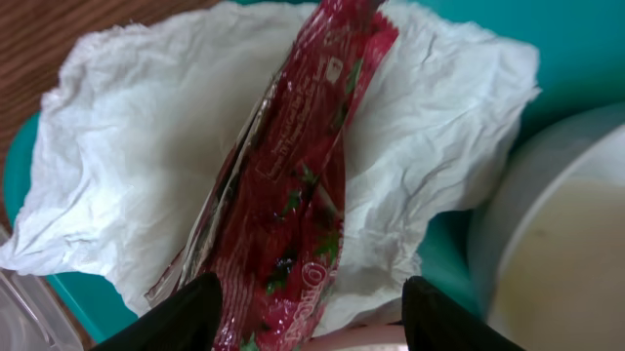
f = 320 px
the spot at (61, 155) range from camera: 4 inches
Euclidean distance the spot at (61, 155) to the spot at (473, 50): 6 inches
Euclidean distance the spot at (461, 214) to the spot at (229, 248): 4 inches
